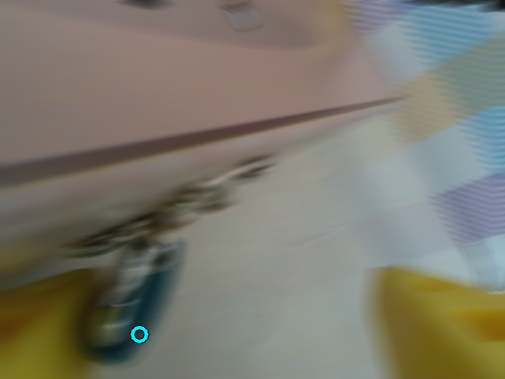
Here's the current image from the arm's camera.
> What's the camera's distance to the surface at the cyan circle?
About 76 millimeters
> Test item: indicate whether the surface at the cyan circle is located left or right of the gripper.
Left
